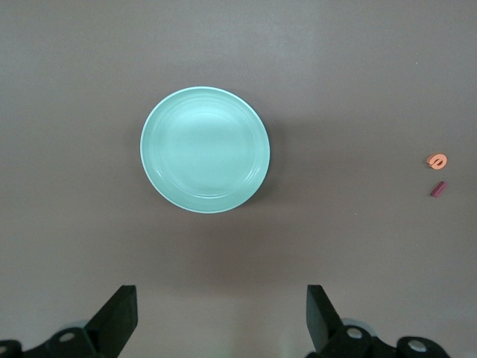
[request] Camera-to-green plate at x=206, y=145 range (m)? Tell me briefly.
[reply] The scene depth at the green plate is 0.457 m.
[request] How far must the arm move sideways so the gripper is aligned with the green plate (m)? Answer in a sentence.
[reply] In the left-right direction, the green plate is displaced from the claw by 0.045 m to the left.
[request] In the gripper's camera frame: up or down to point at the green plate? Answer in a sentence.
[reply] Seen from the hand camera, aiming at the green plate calls for a shift up.
